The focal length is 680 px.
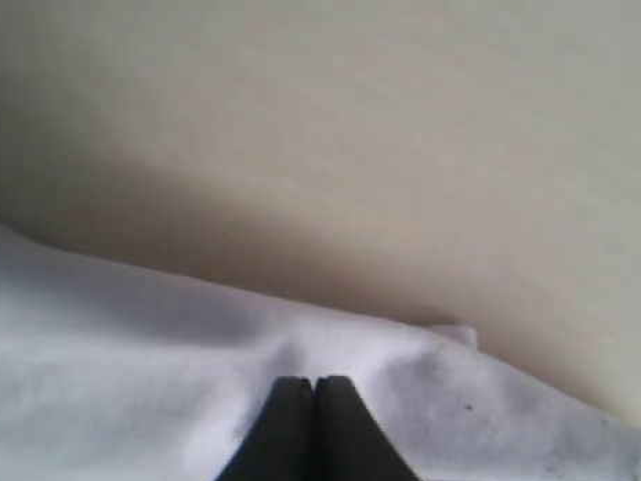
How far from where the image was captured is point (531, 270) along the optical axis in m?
0.16

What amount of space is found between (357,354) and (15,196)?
0.319 feet

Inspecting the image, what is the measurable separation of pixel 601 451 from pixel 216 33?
0.443ft

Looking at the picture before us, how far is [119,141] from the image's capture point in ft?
0.56

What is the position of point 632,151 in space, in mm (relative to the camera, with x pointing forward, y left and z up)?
(154, -69, 20)

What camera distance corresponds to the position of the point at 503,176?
0.16 meters

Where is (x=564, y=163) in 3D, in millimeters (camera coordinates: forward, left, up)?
(156, -55, 17)

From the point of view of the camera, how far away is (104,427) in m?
0.17

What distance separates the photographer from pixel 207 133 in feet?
0.55

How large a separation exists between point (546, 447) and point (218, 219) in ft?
0.32

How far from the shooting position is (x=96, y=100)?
168mm

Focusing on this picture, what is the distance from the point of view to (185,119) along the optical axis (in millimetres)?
166

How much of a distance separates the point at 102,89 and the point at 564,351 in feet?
0.43

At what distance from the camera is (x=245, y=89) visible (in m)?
0.16

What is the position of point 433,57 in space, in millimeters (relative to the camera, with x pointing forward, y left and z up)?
(155, -25, 41)

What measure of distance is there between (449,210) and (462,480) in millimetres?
66

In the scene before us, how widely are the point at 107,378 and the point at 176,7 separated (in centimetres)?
9.2

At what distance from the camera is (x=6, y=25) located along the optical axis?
0.17m
